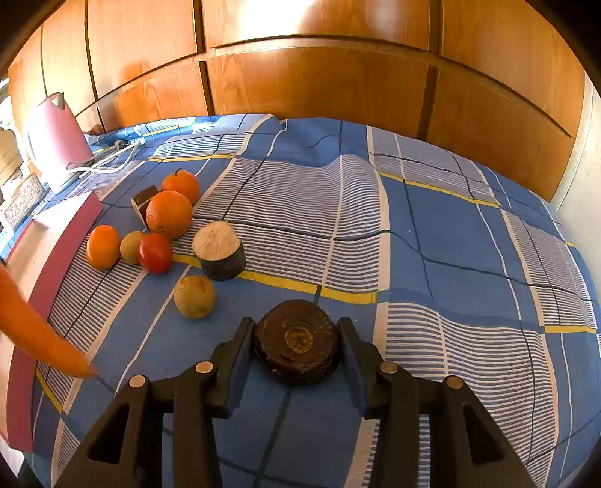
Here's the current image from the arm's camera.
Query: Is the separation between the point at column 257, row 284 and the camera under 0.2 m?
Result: Yep.
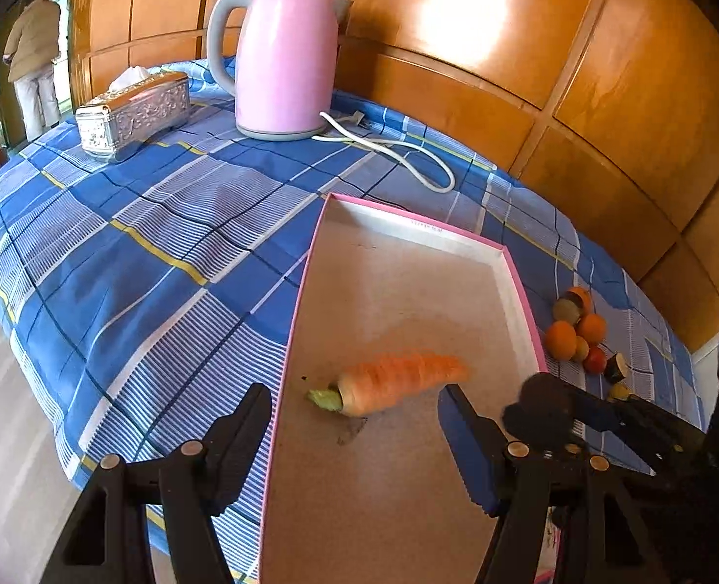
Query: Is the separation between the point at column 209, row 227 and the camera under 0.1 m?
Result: Nope.
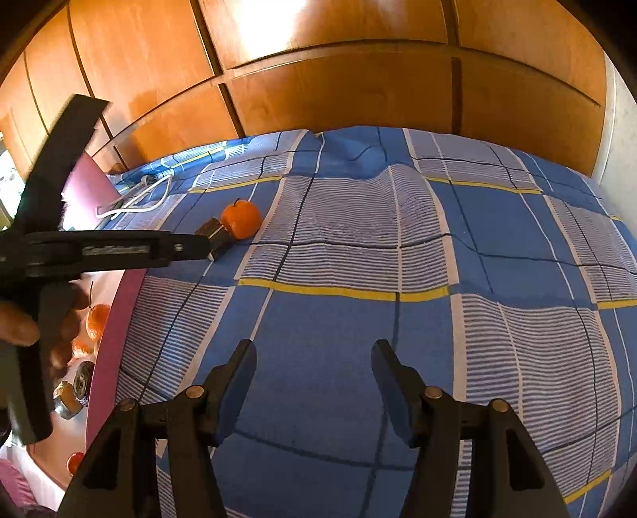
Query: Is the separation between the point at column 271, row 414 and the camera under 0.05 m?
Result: Nope.
